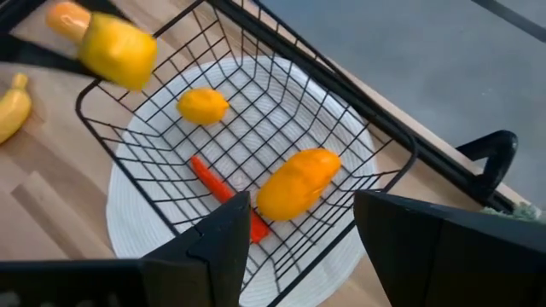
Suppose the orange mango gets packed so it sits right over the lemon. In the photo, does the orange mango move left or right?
Left.
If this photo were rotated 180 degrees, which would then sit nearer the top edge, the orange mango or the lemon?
The orange mango.
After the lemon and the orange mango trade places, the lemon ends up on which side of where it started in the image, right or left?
Right.
